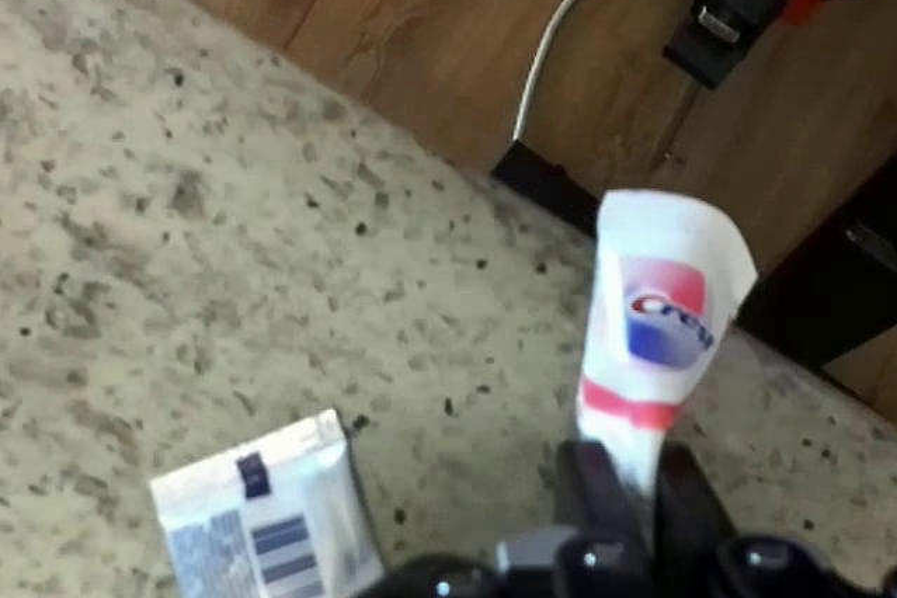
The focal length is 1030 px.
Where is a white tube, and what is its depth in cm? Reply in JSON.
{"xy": [673, 257], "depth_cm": 17.5}
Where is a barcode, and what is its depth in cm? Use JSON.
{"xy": [280, 541], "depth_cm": 18.8}
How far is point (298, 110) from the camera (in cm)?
20.3
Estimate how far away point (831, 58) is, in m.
1.062
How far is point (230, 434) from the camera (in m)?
0.194
